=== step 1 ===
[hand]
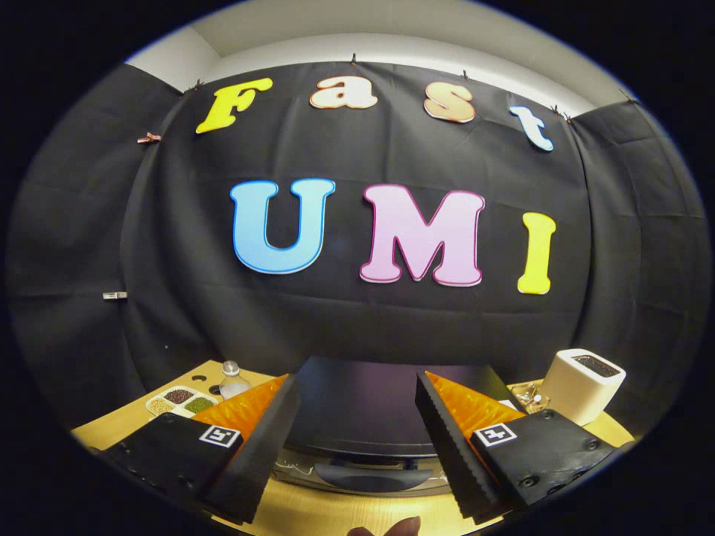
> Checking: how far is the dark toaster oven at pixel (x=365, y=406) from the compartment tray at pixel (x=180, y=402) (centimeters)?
approx. 44.5 cm
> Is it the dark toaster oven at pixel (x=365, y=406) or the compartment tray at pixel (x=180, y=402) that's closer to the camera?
the dark toaster oven
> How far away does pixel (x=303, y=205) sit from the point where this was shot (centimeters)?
approx. 67.1 cm
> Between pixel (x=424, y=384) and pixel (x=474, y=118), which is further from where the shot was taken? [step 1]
pixel (x=474, y=118)
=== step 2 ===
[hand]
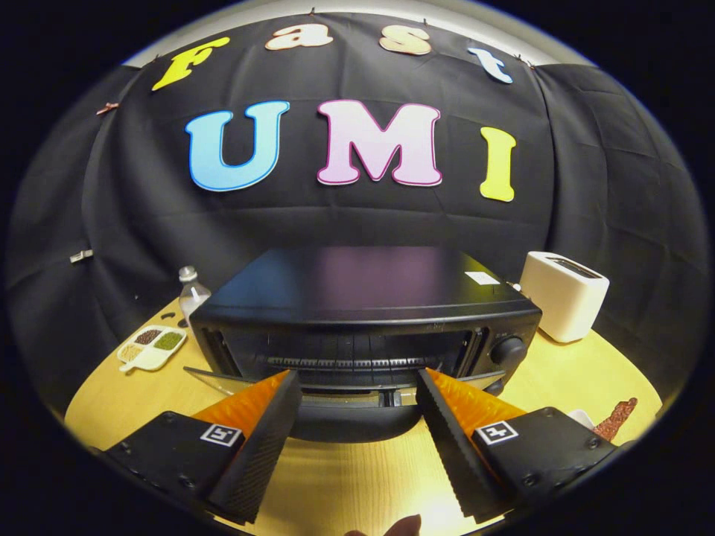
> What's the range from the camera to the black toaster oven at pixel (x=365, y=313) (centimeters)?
approx. 18.3 cm
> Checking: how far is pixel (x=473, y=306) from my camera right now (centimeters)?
approx. 19.1 cm
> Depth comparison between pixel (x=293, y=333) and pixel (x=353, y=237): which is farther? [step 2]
pixel (x=353, y=237)
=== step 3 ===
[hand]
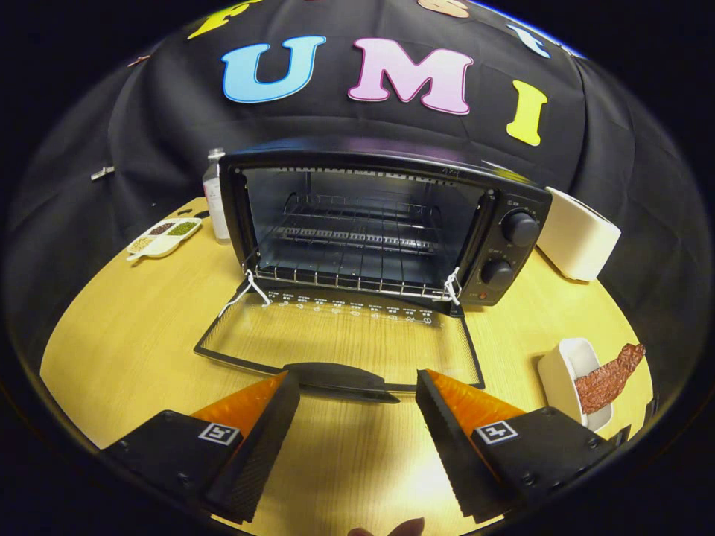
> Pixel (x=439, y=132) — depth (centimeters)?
approx. 57.6 cm
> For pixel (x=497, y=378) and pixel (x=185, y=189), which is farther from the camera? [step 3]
pixel (x=185, y=189)
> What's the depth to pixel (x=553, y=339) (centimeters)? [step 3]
approx. 24.4 cm
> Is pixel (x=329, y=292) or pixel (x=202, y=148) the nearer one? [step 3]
pixel (x=329, y=292)
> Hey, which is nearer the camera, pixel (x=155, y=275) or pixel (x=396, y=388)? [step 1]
pixel (x=396, y=388)
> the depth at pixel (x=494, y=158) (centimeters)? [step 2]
approx. 63.1 cm
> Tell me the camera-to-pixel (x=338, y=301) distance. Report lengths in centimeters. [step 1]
approx. 67.1 cm
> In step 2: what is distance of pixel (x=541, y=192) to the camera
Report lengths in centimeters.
approx. 68.4 cm
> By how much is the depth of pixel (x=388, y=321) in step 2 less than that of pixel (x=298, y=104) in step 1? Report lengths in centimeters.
49.3 cm
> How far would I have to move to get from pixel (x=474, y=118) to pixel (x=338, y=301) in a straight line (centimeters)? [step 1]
approx. 86.7 cm
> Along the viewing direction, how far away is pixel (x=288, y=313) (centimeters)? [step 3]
approx. 27.2 cm
